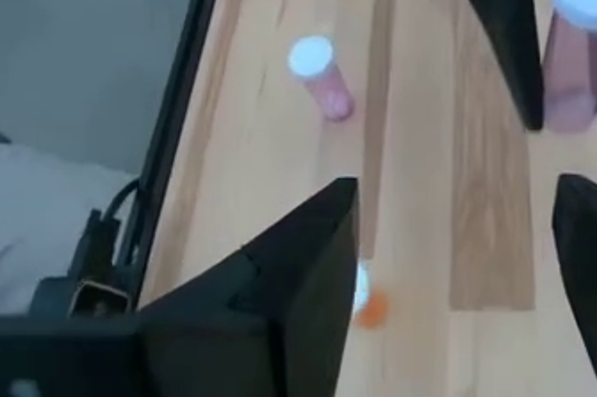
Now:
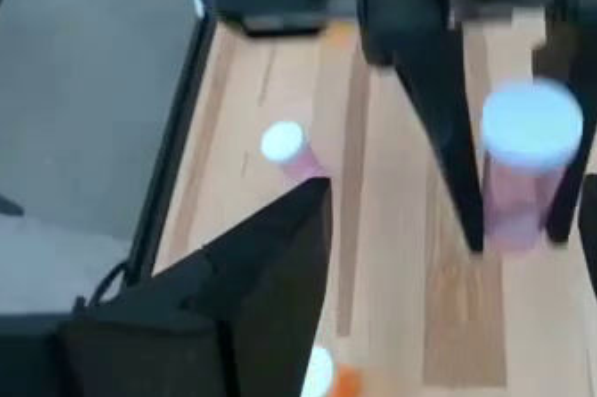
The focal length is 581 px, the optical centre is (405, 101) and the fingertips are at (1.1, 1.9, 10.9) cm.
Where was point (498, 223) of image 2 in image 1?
[557, 101]
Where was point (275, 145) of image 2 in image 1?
[303, 59]
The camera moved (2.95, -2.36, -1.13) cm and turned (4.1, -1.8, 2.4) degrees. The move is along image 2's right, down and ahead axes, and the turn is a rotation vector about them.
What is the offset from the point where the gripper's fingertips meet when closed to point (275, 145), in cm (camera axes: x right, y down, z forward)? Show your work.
Same point in image 1: (303, 59)
Lens distortion: small
Corrected for the turn = (303, 59) rotated by (-4.1, 1.8, -2.4) degrees = (321, 105)
Disparity in x = 321 - 275 = 46 px
Pixels from centre = 321 - 405 = -84 px
Depth = (focal length * move right - pixels from centre * move ahead) / disparity = (581 * 2.95 - (-84) * (-1.13)) / 46 = (1713.95 - 94.92) / 46 = 1619.03 / 46 = 35.2 cm
Right of the camera = (x - centre x) * depth / focal length = (275 - 405) * 35.2 / 581 = -7.9 cm
Down from the camera = (y - centre y) * depth / focal length = (145 - 101) * 35.2 / 581 = 2.7 cm
Offset = (right, down, depth) - fingertips = (-7.9, 2.7, 35.2) - (1.1, 1.9, 10.9) = (-9.0, 0.8, 24.3) cm
Between the fingers? no
